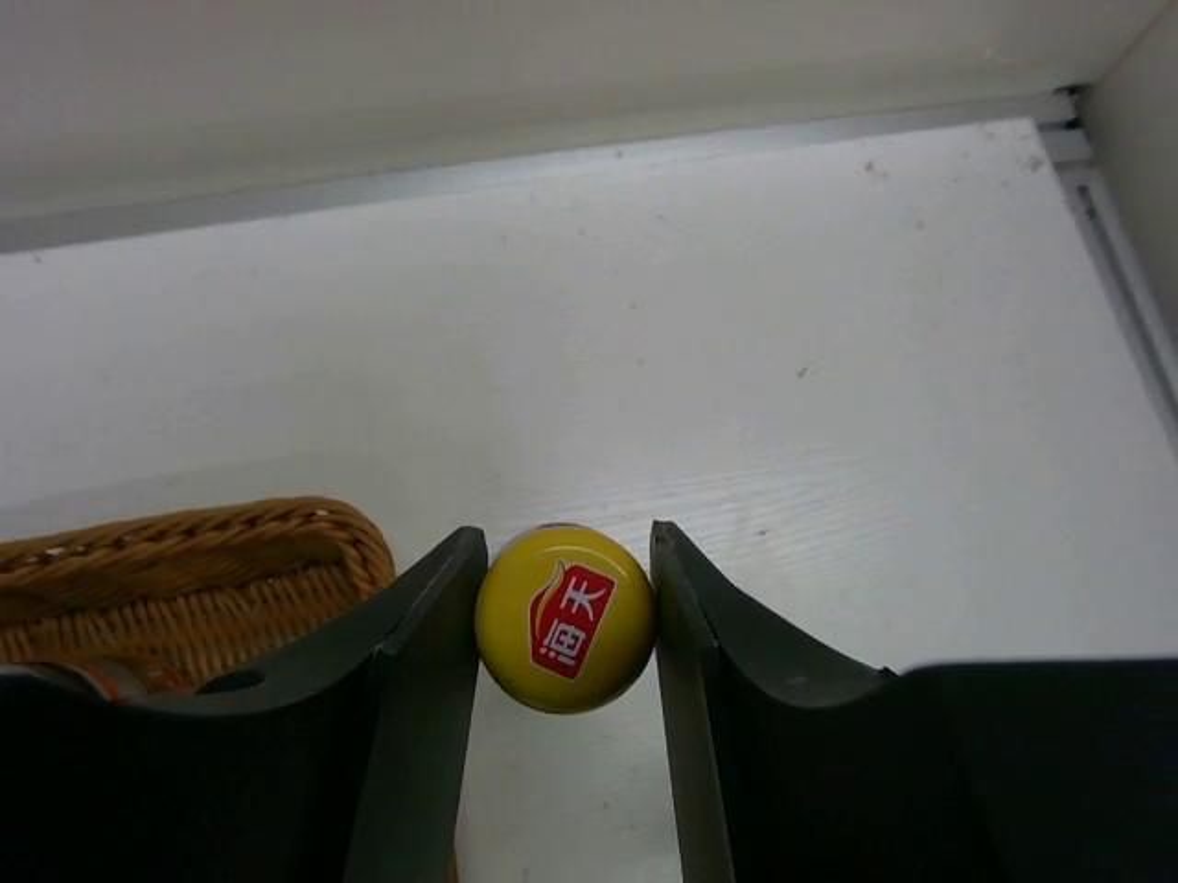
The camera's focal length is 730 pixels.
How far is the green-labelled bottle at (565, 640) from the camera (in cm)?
12.9
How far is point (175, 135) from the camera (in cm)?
37.7
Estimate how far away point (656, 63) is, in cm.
38.9
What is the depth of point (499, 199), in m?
0.407
